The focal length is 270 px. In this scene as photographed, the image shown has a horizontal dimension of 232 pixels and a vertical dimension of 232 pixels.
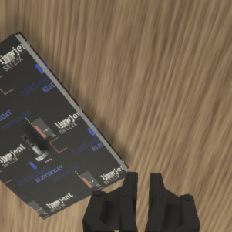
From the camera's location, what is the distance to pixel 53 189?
34.4 centimetres

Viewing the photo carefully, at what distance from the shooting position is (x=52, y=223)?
0.39 m

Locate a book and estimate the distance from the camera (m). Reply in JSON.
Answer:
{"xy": [34, 108], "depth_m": 0.297}

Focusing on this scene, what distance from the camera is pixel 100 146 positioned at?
31.2 cm

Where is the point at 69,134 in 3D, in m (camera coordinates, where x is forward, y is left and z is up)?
(0.307, 0.051, -0.021)

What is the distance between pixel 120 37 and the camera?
272 millimetres

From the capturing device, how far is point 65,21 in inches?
10.66

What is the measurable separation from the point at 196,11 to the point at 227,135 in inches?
5.84

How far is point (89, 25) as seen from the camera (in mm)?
270

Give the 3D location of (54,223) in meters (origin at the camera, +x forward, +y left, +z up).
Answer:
(0.393, 0.085, -0.152)

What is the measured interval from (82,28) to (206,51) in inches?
5.05

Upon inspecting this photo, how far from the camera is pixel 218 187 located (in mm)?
346

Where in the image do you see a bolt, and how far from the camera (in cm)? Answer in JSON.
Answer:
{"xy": [35, 148], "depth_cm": 30.7}

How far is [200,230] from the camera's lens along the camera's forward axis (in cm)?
38.2
